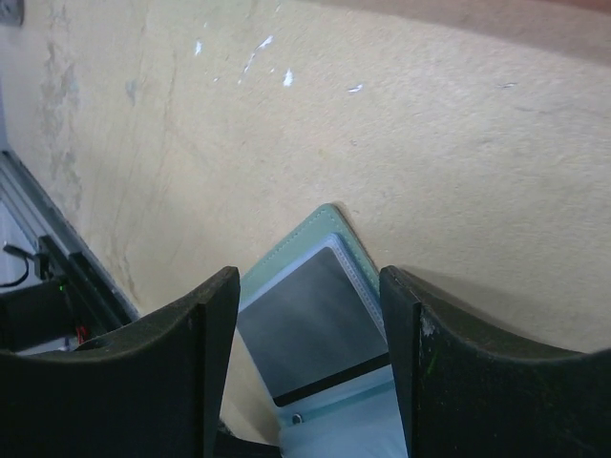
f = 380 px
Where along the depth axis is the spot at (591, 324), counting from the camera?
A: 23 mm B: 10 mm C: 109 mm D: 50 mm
C
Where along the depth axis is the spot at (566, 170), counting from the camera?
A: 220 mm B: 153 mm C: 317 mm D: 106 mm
D
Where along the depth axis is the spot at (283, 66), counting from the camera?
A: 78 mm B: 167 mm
B
